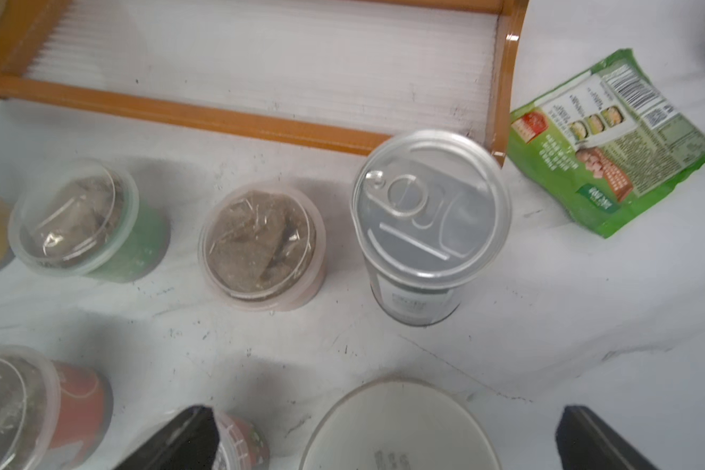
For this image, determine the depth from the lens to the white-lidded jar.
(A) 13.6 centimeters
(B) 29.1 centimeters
(A) 13.6 centimeters
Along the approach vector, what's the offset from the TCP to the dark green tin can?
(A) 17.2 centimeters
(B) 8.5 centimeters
(B) 8.5 centimeters
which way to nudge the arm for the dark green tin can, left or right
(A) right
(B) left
(A) right
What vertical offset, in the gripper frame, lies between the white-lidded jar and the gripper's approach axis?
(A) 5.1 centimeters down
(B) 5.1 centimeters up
(A) 5.1 centimeters down
